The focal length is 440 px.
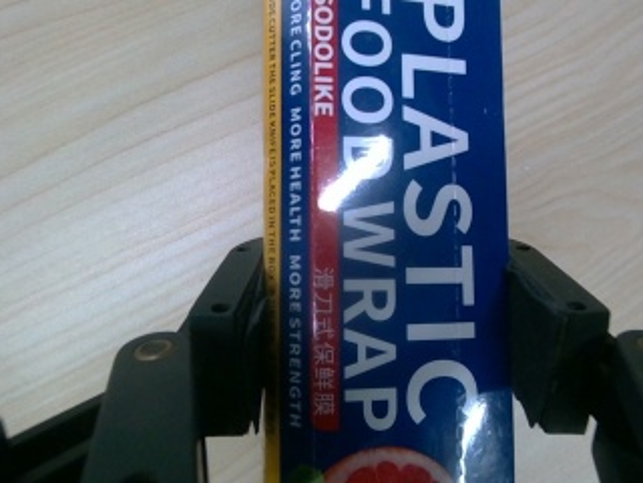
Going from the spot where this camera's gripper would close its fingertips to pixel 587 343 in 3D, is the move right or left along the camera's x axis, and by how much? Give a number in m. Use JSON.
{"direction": "right", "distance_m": 0.029}

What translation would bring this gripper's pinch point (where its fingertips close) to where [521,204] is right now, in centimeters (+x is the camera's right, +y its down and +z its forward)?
(7.2, -2.4, 7.2)

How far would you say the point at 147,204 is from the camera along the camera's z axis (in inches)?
6.83

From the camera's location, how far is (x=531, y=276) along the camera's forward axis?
0.08 meters

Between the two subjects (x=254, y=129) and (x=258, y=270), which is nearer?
(x=258, y=270)

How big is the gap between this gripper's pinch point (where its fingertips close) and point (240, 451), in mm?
111

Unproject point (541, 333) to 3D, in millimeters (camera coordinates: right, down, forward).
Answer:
(38, 16, 74)

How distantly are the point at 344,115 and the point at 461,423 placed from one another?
0.06 metres

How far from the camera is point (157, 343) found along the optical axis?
0.07m

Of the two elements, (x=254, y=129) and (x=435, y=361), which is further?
(x=254, y=129)

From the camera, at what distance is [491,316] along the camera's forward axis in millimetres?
85

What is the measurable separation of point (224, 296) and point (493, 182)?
2.27 inches

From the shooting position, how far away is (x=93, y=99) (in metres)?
0.17

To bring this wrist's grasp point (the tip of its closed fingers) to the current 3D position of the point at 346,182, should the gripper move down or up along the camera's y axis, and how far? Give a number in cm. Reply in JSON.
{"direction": "up", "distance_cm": 1.9}

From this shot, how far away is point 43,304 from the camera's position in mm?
171

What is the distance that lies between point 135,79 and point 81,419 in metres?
0.14

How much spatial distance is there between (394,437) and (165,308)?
12.2 centimetres

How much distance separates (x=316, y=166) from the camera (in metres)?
0.09

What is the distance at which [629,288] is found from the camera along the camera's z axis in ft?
0.62

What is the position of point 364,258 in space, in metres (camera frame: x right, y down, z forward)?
(0.008, 0.003, 0.083)

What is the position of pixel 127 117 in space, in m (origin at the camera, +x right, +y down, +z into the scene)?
(-0.075, -0.048, 0.172)

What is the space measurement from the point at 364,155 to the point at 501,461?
64 millimetres

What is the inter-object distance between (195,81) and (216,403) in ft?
0.45

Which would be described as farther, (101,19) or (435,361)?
(101,19)

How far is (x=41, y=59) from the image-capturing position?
0.556 feet
